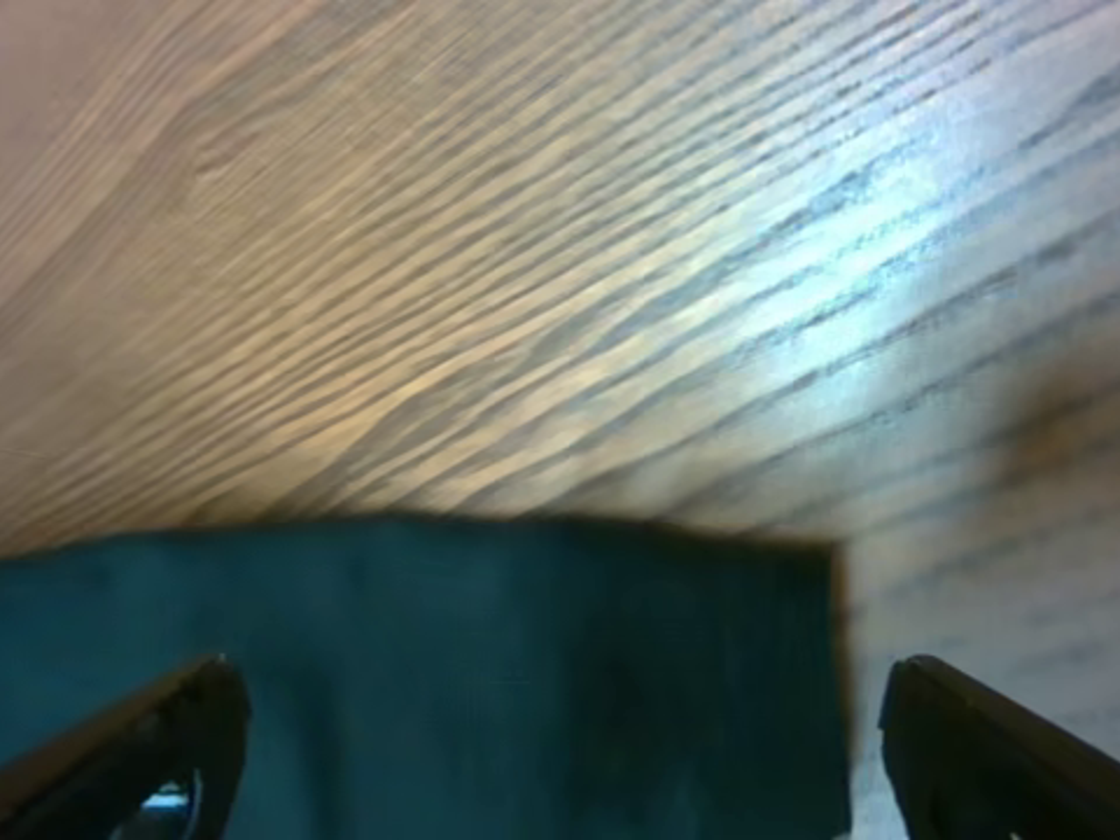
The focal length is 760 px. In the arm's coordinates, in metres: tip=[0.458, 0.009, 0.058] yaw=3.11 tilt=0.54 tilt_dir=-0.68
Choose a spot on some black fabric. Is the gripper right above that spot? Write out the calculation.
Black fabric: at (530, 677)
Going straight down, the gripper lands at: (700, 557)
Offset right in the image ≈ -0.038 m
Offset up in the image ≈ -0.032 m
Image right, in the arm's axes = (cos(yaw), sin(yaw)) = (cos(3.11), sin(3.11)) = (-1.000, 0.032)
Image up, in the arm's axes = (-sin(yaw), cos(yaw)) = (-0.032, -1.000)
Move = offset right × image right + offset up × image up = -0.038 × (-1.000, 0.032) + (-0.032) × (-0.032, -1.000) = (0.039, 0.031) m
Goal = tip + move = (0.458, 0.009) + (0.039, 0.031) = (0.497, 0.040) m
Distance to move = √(0.039² + 0.031²) = 0.050 m
Lined up (within 0.02 m)? 0.050 ≥ 0.02, so no
